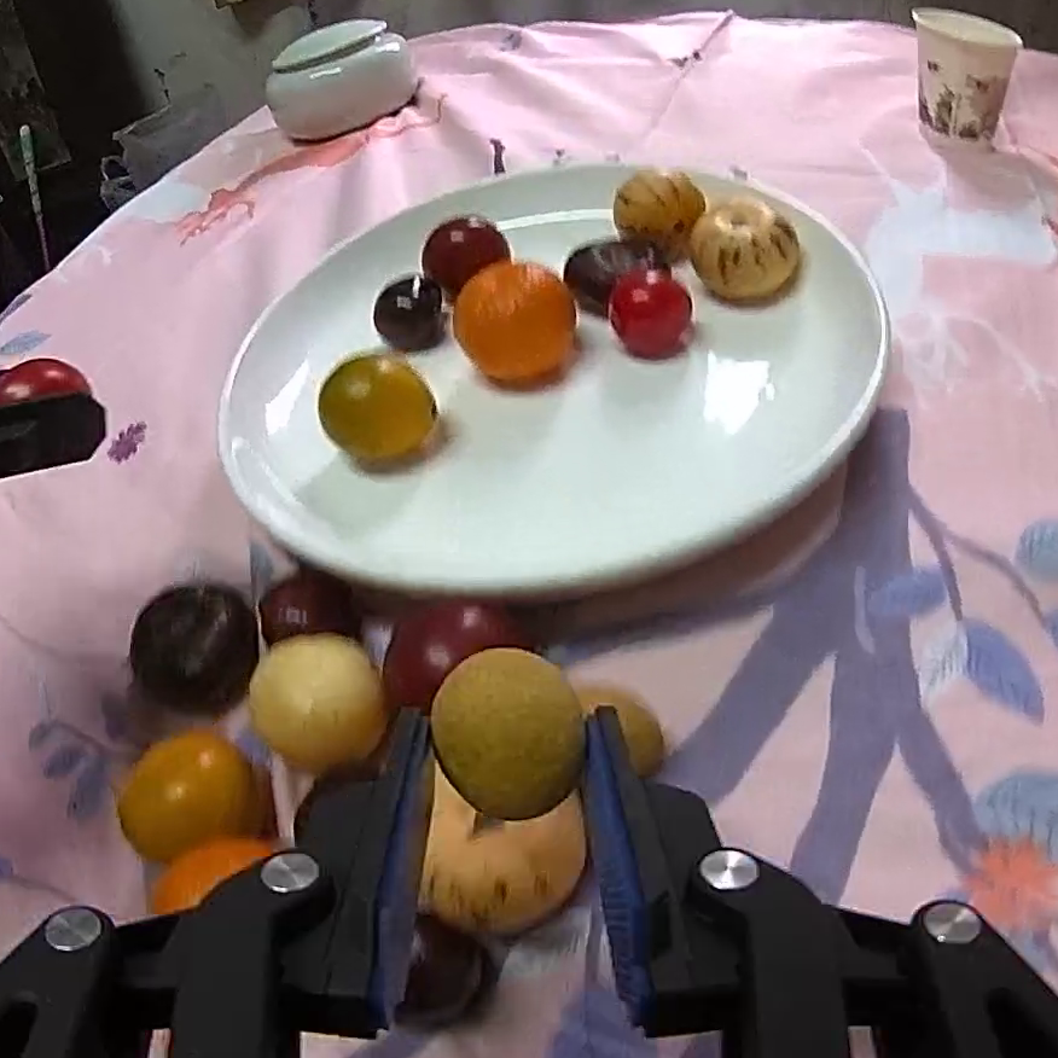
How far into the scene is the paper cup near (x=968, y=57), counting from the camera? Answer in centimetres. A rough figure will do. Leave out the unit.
30
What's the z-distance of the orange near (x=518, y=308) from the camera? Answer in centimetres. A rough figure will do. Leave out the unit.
26
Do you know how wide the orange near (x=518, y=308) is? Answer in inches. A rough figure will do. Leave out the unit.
2
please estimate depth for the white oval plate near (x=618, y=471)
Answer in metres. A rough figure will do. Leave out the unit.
0.24
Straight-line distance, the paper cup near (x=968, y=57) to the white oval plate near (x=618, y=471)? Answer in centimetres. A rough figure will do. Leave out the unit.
35
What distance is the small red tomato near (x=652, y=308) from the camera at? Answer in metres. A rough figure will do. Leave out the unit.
0.26
